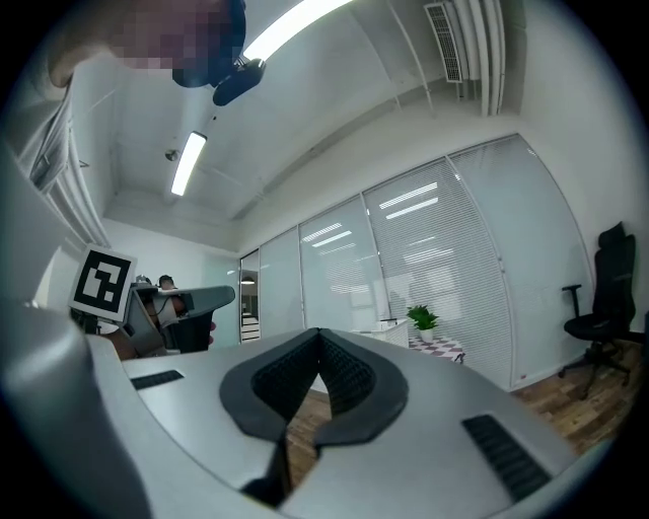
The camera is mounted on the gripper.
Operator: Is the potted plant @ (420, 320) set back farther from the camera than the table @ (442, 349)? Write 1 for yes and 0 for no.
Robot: 1
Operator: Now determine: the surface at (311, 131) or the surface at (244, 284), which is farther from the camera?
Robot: Comparing the surface at (244, 284) and the surface at (311, 131), the more distant object is the surface at (244, 284).
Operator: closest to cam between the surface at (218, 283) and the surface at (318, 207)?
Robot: Measured from the camera, the closer of the surface at (218, 283) and the surface at (318, 207) is the surface at (318, 207).
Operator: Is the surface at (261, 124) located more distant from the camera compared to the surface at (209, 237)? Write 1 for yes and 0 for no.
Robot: 0
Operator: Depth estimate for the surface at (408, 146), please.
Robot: The distance from the camera to the surface at (408, 146) is 5.1 feet.
